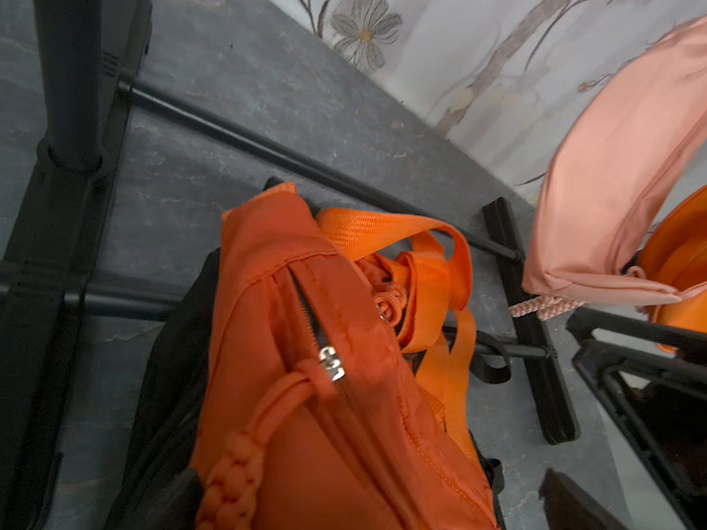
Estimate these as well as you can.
Query: what correction lines the end effector up with the bag located at (636, 136)? horizontal and vertical
Answer in centimetres. Roughly is fine. Format: JSON Use signs: + is left and up.
Result: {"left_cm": -21, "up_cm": 7}
Query: Do we move right or left to line up with the orange strap located at (433, 279)? Format: JSON
Result: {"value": "right"}
Query: how far away is the orange strap located at (433, 279) from the camera in this shot
Answer in centimetres. Roughly is fine. Format: JSON
Result: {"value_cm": 27}
Query: Along the viewing direction, how far away is the bag located at (636, 136) in centimetres? Roughly is fine. Format: JSON
Result: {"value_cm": 27}
